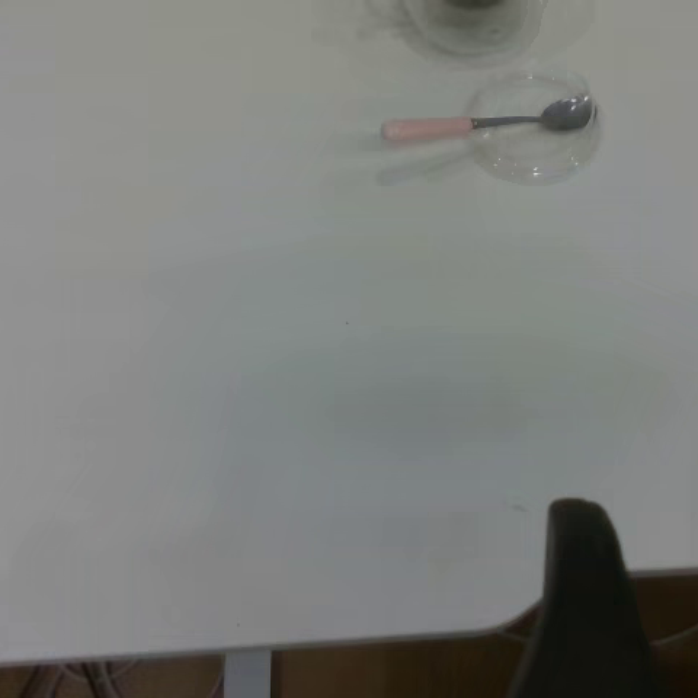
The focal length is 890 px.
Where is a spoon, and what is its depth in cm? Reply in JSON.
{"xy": [567, 115], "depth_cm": 56.7}
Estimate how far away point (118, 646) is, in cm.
43.6
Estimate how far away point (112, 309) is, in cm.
51.7
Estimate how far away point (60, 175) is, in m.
0.56
